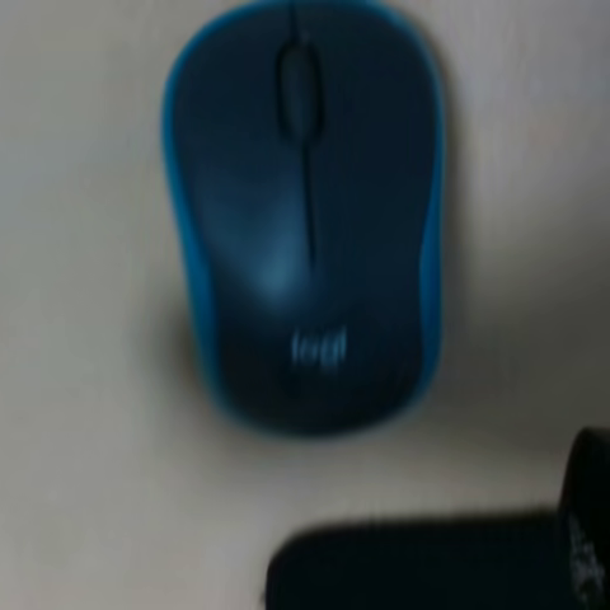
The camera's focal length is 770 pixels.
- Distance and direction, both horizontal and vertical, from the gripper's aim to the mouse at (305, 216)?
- 2 centimeters right and 3 centimeters up
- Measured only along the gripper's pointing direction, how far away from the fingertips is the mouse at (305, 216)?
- about 4 centimeters
